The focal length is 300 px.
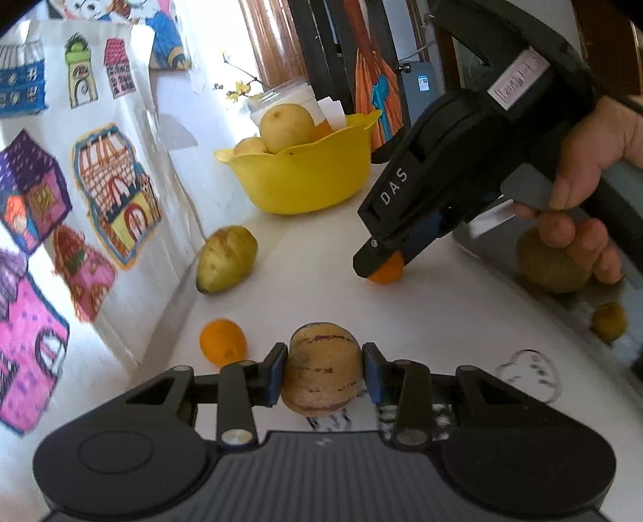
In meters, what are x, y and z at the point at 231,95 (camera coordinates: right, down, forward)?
(-0.123, -0.242, 0.325)

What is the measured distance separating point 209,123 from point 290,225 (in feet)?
0.600

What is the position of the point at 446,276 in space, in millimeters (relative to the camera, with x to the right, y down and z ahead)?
(97, -2, 223)

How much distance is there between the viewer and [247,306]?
9.76 inches

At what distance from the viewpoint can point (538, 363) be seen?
0.141 m

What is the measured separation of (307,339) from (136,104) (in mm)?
250

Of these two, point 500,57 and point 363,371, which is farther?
point 363,371

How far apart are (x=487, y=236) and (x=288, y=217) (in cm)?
23.7

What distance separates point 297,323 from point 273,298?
4.2cm

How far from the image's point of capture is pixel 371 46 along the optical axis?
790 mm

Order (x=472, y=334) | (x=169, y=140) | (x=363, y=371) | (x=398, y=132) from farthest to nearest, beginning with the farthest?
1. (x=398, y=132)
2. (x=169, y=140)
3. (x=472, y=334)
4. (x=363, y=371)

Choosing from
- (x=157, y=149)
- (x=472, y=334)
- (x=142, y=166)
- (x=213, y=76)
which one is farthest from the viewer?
(x=213, y=76)

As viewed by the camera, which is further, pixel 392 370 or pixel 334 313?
pixel 334 313

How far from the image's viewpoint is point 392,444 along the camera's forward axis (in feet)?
0.184

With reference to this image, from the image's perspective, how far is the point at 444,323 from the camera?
188 millimetres

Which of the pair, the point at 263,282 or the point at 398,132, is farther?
the point at 398,132

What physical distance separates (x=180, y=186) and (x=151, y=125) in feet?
0.246

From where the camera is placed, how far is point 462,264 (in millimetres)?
229

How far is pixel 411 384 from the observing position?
0.087m

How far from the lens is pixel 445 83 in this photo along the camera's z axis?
69.40 inches

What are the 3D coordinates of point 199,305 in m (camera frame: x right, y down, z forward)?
(-0.117, 0.025, 0.262)

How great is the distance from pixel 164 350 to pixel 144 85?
0.812 feet

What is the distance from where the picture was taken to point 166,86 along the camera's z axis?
0.248 m
